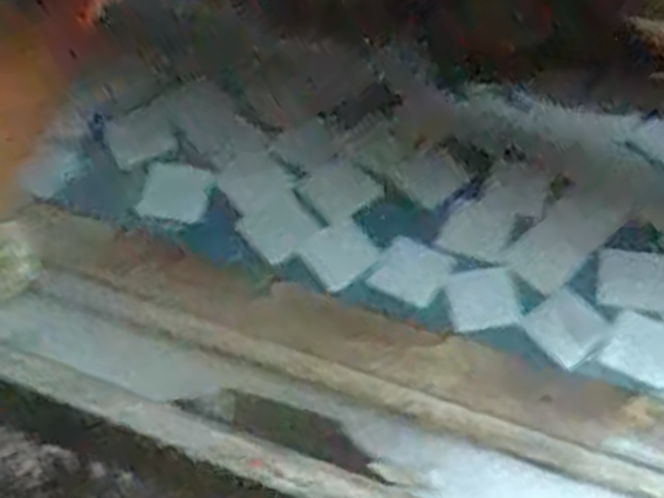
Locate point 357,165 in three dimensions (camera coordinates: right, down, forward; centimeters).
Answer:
(2.0, -6.2, 76.1)

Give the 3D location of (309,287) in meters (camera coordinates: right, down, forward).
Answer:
(-0.015, 0.028, 0.716)

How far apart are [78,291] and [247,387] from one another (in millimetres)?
146

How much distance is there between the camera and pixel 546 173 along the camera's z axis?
2.401ft

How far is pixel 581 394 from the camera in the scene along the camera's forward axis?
0.653 m

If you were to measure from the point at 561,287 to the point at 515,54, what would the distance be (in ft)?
0.594

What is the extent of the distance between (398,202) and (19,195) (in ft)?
0.933

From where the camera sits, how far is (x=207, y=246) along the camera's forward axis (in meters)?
0.752

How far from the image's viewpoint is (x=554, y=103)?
0.742m

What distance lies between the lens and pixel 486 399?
664 mm

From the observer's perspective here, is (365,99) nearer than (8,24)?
No

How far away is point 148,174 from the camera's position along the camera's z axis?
0.785 m

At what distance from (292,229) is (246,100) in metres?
0.124

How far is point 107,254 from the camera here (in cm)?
75.7

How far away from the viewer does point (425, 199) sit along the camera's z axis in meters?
0.739

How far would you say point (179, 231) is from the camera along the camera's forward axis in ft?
2.499

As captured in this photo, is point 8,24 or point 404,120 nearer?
point 8,24

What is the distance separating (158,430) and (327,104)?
0.330 m

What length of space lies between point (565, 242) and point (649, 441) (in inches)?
6.08

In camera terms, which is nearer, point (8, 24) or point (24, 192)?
point (8, 24)

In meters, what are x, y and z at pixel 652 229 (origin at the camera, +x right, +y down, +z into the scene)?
(0.230, -0.014, 0.698)
